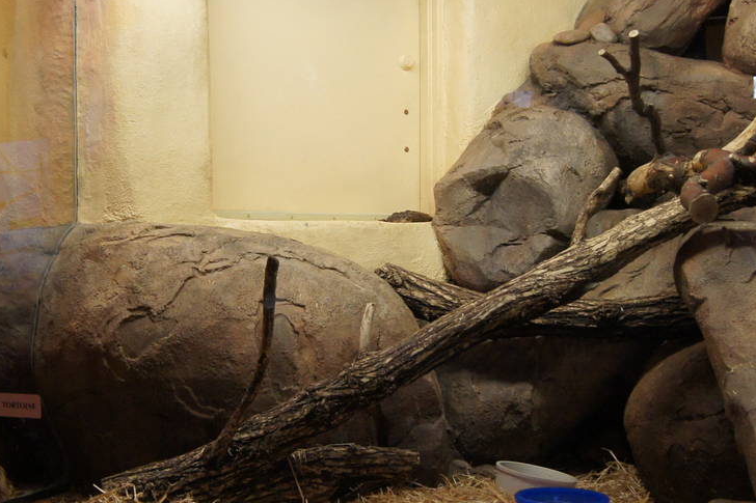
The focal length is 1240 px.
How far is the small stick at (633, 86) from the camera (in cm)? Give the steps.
Edge pixels: (630, 30), (660, 156)
Real span ≈ 33.1 cm
Span in the image = √((660 − 630)² + (156 − 30)²) = 130 px
Depth = focal length × real span ÷ span in the image = 1240 × 33.1 ÷ 130 = 315.7 cm
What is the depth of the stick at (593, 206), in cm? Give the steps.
Edge pixels: (621, 169), (570, 243)
Real span ≈ 22.8 cm
Span in the image = √((621 − 570)² + (243 − 169)²) = 90 px
Depth = focal length × real span ÷ span in the image = 1240 × 22.8 ÷ 90 = 314.1 cm
